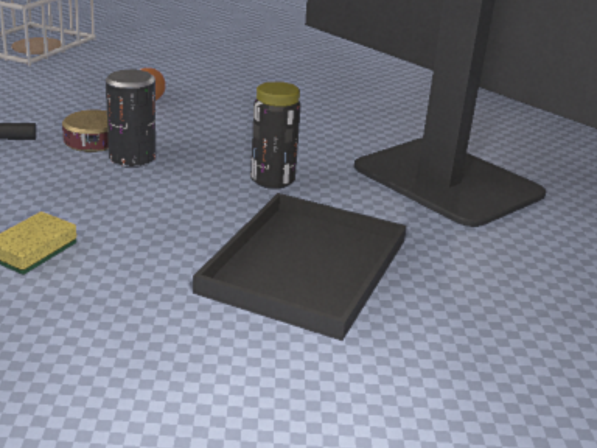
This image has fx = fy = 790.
Estimate the camera's range to the sponge seen at column 31, row 243. In cm, please. Format: JSON Answer: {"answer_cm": 84.1}
The tray seen at column 302, row 265 is how far from the sponge seen at column 31, row 243? In cm, please. Format: JSON Answer: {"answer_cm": 29.6}
Compute the depth of the can seen at column 86, row 131 in camera coordinates. In cm, please. Format: JSON Answer: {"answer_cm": 109.3}
How far does the tray seen at column 302, row 265 lie from the point of view of this shot? In cm, please. Format: JSON Answer: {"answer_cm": 88.5}
How far is the can seen at column 86, row 131 to the spot at column 488, row 7? In cm, please. Format: JSON Answer: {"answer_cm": 55.6}
How far does the spot at column 260, row 66 lie from the point of view of this shot? In cm, please. Format: JSON Answer: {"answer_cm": 149.6}
